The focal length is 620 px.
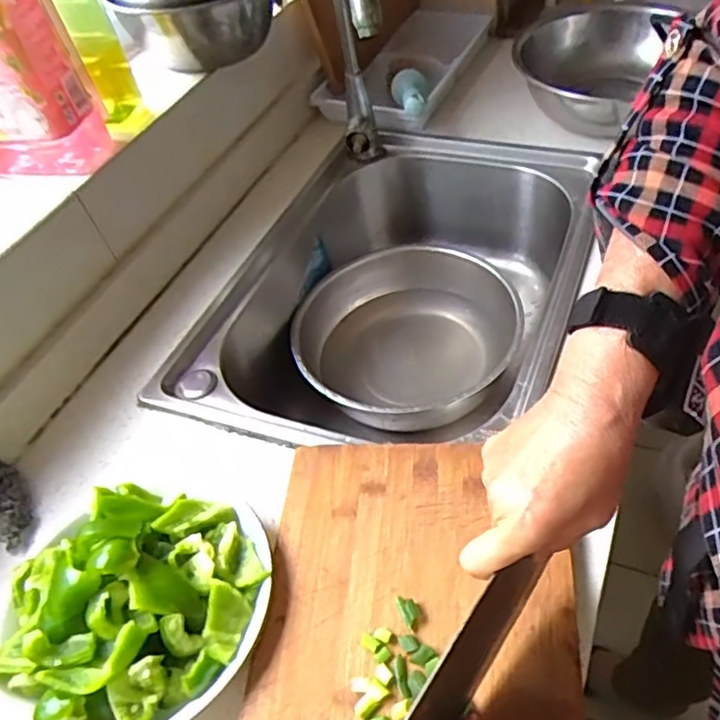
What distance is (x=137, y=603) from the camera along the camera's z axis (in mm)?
429

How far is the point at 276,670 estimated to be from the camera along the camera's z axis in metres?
0.432

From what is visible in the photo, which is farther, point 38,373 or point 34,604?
point 38,373

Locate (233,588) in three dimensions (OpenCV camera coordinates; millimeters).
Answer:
(-88, 164, 452)

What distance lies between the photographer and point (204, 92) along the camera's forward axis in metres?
0.784

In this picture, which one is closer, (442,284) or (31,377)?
(31,377)

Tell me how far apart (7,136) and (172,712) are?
0.536 metres

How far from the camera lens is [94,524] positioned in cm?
46.0

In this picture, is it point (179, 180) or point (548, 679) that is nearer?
point (548, 679)

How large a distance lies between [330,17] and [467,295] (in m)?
0.434

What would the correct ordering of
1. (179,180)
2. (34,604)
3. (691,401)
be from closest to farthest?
(691,401) → (34,604) → (179,180)

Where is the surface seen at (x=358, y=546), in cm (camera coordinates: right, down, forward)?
(0.1, 14.4, 47.9)

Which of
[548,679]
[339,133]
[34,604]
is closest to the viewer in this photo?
[548,679]

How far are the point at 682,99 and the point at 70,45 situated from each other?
0.587 metres

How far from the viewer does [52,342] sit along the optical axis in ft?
2.108

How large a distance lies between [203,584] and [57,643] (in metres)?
0.097

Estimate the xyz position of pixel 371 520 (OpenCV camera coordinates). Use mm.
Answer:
(11, 127, 489)

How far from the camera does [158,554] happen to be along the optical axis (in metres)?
0.468

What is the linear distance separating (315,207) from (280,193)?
3.27 inches

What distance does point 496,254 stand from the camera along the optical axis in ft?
2.977

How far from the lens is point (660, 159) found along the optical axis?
321 mm

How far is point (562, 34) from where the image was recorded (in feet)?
2.853

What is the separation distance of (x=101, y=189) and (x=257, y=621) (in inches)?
18.08
